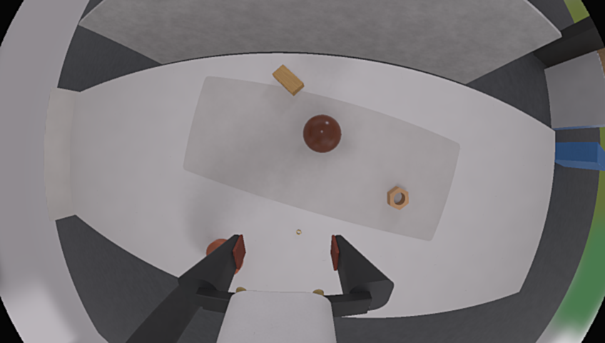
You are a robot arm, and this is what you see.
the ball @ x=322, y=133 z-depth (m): 0.31
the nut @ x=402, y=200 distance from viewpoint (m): 0.36
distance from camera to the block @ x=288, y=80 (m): 0.35
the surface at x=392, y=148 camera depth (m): 0.36
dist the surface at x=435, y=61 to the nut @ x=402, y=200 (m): 0.86
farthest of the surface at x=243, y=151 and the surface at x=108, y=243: surface at x=108, y=243
